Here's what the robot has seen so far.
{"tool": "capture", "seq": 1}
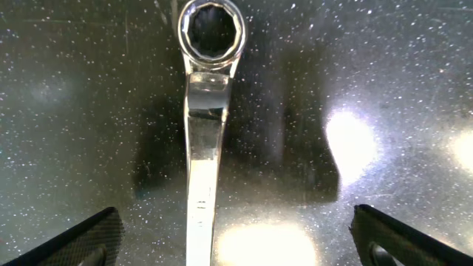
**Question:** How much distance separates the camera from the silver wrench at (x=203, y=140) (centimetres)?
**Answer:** 8.9 cm.

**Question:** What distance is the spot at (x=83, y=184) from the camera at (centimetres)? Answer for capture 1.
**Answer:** 10.5 cm.

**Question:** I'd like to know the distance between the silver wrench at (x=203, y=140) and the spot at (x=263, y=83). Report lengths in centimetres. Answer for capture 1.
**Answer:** 3.1 cm.

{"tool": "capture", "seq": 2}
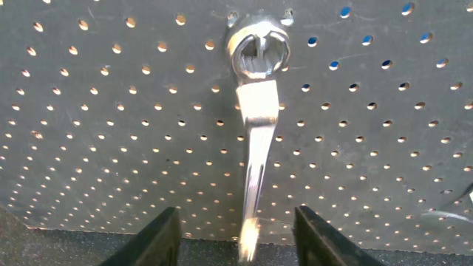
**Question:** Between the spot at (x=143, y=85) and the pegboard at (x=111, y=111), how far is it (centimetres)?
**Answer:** 3.4 cm.

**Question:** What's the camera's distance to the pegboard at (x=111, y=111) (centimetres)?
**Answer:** 15.9 cm.

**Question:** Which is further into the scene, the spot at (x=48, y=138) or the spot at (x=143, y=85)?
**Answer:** The spot at (x=48, y=138).

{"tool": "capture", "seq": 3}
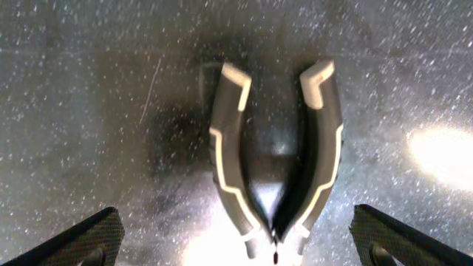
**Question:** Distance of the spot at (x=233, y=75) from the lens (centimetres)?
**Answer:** 8.9 cm.

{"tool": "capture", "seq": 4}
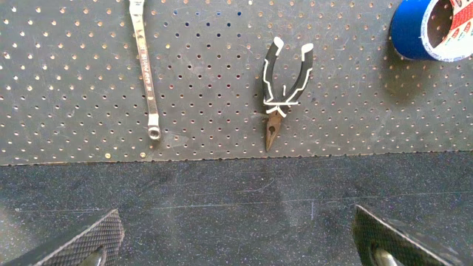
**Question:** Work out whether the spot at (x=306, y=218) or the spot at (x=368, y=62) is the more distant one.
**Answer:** The spot at (x=368, y=62).

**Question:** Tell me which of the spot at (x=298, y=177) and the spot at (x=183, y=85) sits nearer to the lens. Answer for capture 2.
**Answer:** The spot at (x=183, y=85).

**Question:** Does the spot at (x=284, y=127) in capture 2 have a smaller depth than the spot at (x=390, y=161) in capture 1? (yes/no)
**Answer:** No.

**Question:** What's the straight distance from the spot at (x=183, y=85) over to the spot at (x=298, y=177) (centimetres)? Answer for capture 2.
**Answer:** 11.1 cm.

